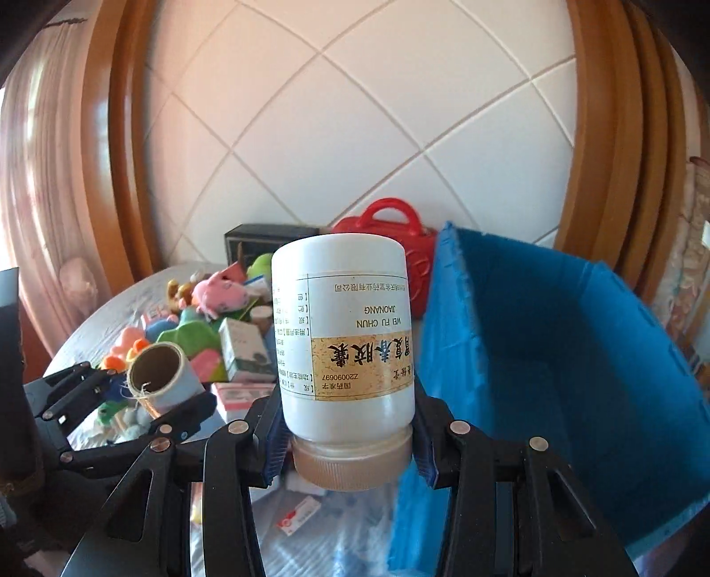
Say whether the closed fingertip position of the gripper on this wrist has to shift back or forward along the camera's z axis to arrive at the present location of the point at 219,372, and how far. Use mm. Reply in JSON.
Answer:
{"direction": "forward", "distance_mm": 300}

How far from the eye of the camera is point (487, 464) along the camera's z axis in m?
0.061

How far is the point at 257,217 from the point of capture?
83.6 centimetres

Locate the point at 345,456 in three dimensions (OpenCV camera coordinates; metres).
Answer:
(-0.002, 0.049, 0.078)

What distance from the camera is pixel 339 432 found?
78mm

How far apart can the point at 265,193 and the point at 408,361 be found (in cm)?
83.4

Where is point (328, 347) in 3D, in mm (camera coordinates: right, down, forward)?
(-7, 13, 81)

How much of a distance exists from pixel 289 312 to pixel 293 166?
2.525 feet

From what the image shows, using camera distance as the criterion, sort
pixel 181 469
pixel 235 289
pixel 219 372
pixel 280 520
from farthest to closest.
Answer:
pixel 235 289, pixel 219 372, pixel 280 520, pixel 181 469

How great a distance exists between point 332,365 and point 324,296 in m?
0.021

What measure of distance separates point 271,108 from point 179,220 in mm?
569

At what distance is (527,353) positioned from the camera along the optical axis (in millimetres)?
572

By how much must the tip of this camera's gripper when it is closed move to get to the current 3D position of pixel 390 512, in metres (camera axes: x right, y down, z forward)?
(0.058, 0.277, 0.190)

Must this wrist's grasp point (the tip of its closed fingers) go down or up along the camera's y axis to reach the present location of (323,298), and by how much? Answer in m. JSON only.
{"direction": "up", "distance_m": 0.038}

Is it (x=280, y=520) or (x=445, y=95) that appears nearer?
(x=280, y=520)

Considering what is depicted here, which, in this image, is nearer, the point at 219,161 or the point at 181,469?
the point at 181,469

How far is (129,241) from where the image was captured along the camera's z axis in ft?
2.811

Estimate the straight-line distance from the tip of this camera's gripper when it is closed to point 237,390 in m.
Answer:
0.296

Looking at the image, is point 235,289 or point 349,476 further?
point 235,289

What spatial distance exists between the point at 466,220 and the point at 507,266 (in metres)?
0.261

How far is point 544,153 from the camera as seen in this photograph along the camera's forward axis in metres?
0.539

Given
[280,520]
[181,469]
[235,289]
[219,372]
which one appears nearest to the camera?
[181,469]

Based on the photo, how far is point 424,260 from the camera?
62.3 cm

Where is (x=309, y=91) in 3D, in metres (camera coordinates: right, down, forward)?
(-0.115, -0.589, 0.590)

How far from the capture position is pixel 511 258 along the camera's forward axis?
0.492 m

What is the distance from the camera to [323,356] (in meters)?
0.081

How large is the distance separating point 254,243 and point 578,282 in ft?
2.788
